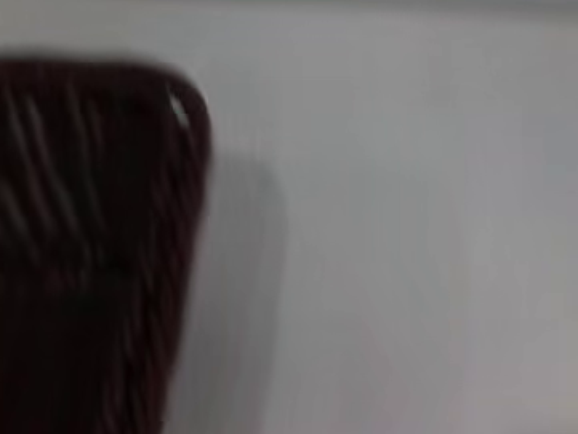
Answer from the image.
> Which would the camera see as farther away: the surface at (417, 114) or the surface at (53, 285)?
The surface at (417, 114).
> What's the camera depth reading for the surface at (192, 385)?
Estimated at 0.390 metres.
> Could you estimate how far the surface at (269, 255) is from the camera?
It's about 0.424 metres away.
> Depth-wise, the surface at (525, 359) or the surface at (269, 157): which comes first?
The surface at (525, 359) sits closer.
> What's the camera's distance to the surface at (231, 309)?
Looks like 0.410 metres.
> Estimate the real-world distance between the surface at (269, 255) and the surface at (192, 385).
Looks like 0.068 metres.
